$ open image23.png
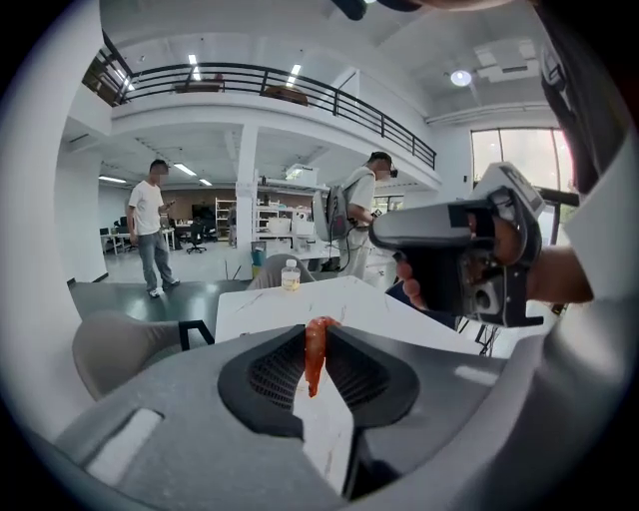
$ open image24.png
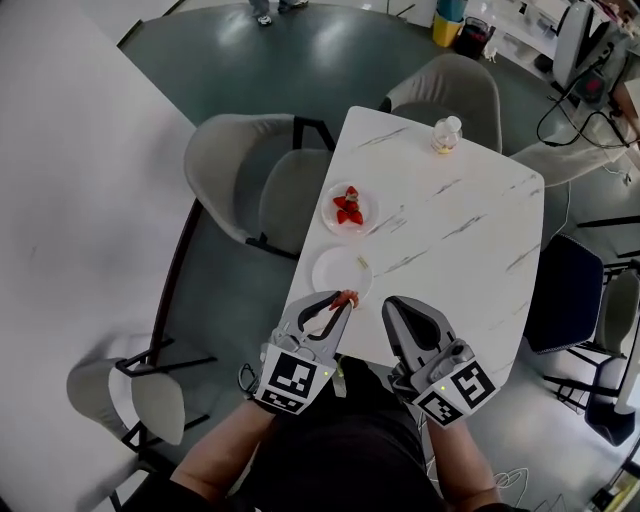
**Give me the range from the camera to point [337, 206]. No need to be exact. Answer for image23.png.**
Depth: 1.1 meters.

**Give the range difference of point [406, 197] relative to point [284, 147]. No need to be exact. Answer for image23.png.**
Point [406, 197] sits 2.0 meters further back.

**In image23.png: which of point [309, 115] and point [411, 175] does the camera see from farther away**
Point [411, 175] sits farther back.

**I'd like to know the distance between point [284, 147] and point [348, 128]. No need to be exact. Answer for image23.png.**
Close to 1.5 meters.

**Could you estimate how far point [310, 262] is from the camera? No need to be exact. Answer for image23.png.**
3.1 meters from the camera.

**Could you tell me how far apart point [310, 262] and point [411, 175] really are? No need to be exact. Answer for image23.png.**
3.3 meters

